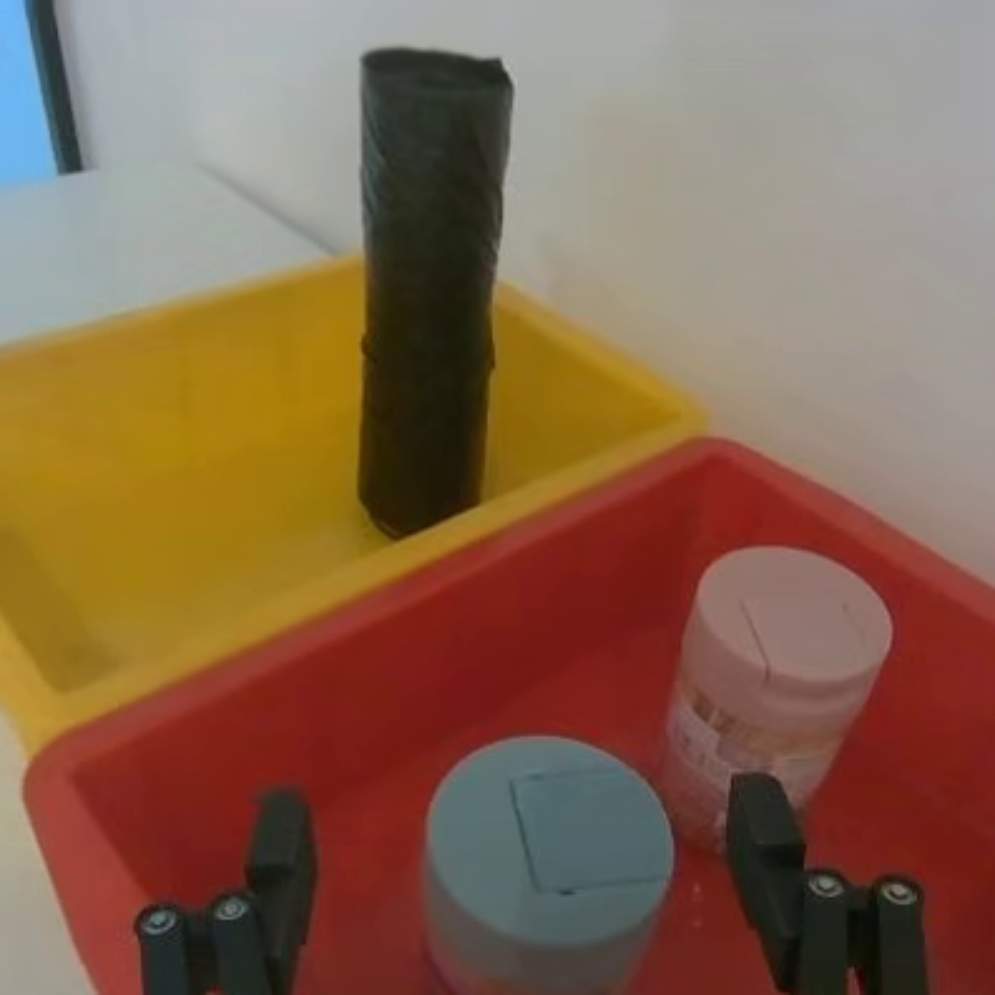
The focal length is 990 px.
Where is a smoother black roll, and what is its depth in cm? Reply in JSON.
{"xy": [435, 111], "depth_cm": 26.5}
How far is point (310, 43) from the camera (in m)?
0.517
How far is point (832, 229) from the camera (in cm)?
33.0
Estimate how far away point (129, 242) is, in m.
0.551
